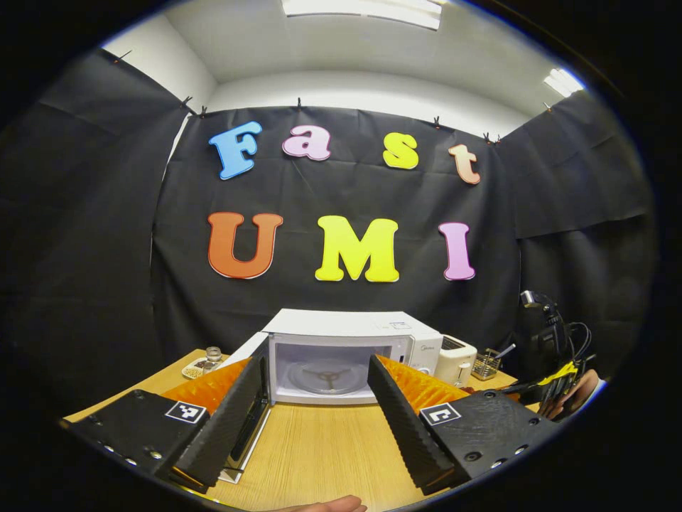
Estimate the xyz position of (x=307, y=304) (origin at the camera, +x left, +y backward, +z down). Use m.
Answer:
(0.121, -0.817, 0.202)

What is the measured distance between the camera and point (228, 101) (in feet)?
2.950

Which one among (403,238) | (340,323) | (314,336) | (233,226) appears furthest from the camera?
(403,238)

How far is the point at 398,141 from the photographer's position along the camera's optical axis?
986 mm

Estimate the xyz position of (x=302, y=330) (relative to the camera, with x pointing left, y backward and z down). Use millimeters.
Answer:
(79, -457, 181)

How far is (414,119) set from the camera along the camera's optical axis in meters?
1.011

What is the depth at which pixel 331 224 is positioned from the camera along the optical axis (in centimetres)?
88.7

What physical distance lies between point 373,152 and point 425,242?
20.82 inches

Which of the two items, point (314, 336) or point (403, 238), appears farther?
point (403, 238)

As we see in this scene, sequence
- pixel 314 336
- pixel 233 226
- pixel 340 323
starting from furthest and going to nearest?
1. pixel 233 226
2. pixel 340 323
3. pixel 314 336

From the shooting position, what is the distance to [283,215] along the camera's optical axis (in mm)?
853

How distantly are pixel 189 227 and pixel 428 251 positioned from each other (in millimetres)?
978

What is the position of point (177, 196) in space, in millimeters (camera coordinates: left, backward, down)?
(673, -734, -286)

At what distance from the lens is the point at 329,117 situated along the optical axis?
95.5 centimetres

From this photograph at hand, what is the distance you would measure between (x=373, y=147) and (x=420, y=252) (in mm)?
594

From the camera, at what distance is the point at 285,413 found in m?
0.401

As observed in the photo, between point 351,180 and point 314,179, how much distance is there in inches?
6.26

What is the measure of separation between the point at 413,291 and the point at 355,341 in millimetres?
517

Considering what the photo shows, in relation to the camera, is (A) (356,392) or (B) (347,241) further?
(B) (347,241)

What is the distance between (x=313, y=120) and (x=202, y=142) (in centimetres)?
56.2

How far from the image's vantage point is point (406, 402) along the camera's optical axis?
8.2 cm

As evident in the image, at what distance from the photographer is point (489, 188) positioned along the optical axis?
971mm
